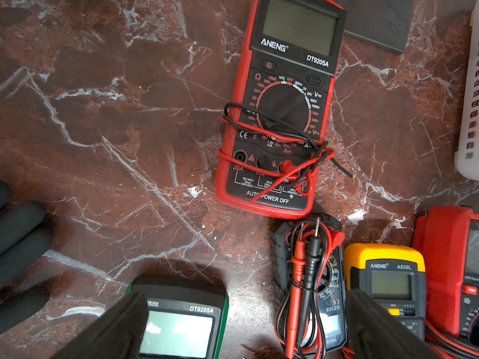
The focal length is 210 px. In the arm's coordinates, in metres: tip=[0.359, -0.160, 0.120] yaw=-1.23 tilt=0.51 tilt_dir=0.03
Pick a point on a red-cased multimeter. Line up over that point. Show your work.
Red-cased multimeter: pixel (473, 248)
Going straight down, the gripper lands at: (226, 240)
Error right in the image ≈ 0.223 m
Error up in the image ≈ -0.004 m
Image right, in the arm's axes = (cos(yaw), sin(yaw)) = (cos(-1.23), sin(-1.23)) = (0.334, -0.942)
Image up, in the arm's axes = (-sin(yaw), cos(yaw)) = (0.942, 0.334)
Move = error right · image right + error up · image up = 0.223 · (0.334, -0.942) + (-0.004) · (0.942, 0.334) = (0.071, -0.211) m
New position = tip + move = (0.359, -0.160) + (0.071, -0.211) = (0.430, -0.371) m
Distance to move = √(0.071² + (-0.211)²) = 0.223 m
Lined up before moving (within 0.02 m)? 0.223 ≥ 0.02, so no
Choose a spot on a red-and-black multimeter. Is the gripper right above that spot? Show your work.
Red-and-black multimeter: pixel (294, 30)
Going straight down, the gripper lands at: (226, 240)
Error right in the image ≈ 0.055 m
Error up in the image ≈ 0.174 m
Image right, in the arm's axes = (cos(yaw), sin(yaw)) = (cos(-1.23), sin(-1.23)) = (0.334, -0.942)
Image up, in the arm's axes = (-sin(yaw), cos(yaw)) = (0.942, 0.334)
Move = error right · image right + error up · image up = 0.055 · (0.334, -0.942) + 0.174 · (0.942, 0.334) = (0.182, 0.006) m
New position = tip + move = (0.359, -0.160) + (0.182, 0.006) = (0.541, -0.154) m
Distance to move = √(0.182² + 0.006²) = 0.182 m
Lined up (within 0.02 m)? 0.182 ≥ 0.02, so no
